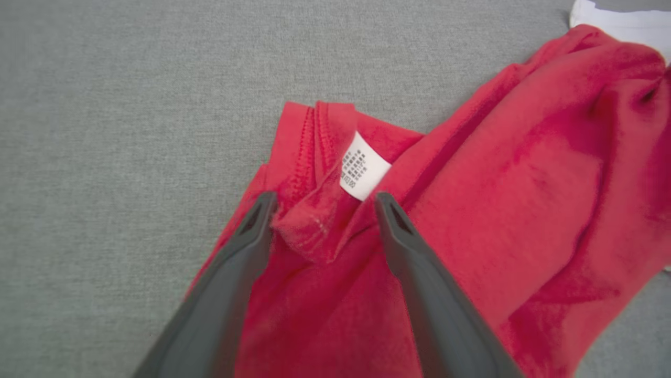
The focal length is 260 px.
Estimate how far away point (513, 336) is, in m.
0.112
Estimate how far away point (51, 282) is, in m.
0.113
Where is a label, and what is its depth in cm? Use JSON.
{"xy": [361, 167], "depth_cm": 12.1}
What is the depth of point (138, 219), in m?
0.124
